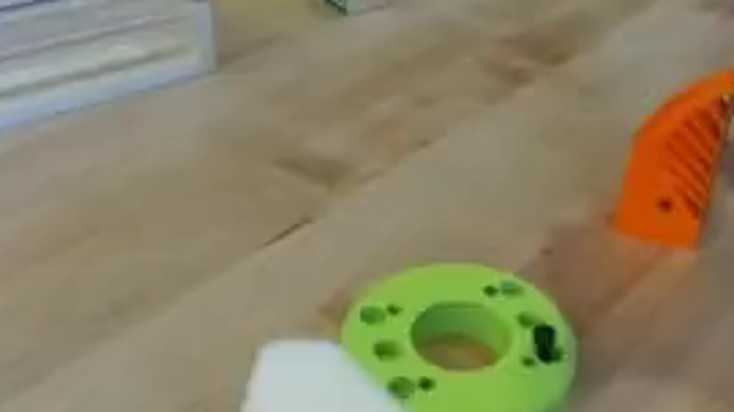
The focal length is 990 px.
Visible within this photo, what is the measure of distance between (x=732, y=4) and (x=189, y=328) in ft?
1.48

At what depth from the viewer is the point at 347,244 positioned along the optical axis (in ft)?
1.46

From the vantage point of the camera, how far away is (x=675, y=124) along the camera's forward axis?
0.42 meters

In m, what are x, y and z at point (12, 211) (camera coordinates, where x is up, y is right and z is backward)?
(-0.003, -0.151, -0.461)

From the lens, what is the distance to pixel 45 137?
50.8cm

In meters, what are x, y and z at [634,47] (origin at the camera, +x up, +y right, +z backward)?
(0.099, 0.166, -0.602)

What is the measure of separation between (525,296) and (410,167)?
12.5 centimetres

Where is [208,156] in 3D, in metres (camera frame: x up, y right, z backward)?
(0.023, -0.074, -0.496)

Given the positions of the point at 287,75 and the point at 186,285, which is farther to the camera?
the point at 287,75

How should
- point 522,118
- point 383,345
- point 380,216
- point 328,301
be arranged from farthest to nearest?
point 522,118
point 380,216
point 328,301
point 383,345

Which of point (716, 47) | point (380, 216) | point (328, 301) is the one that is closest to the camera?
point (328, 301)

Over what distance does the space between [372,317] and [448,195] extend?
0.356ft

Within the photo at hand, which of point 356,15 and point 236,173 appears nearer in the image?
point 236,173

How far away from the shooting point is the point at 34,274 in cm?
42.8

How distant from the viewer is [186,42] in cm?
55.3

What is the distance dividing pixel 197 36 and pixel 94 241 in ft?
0.49

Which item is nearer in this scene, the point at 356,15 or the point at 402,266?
the point at 402,266

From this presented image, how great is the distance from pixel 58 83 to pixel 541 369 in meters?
0.30

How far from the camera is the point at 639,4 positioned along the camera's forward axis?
0.65 metres

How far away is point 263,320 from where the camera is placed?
40.6 cm

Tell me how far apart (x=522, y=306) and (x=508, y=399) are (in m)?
0.05

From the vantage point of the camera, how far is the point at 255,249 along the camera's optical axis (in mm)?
442

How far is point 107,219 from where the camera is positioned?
0.46 m
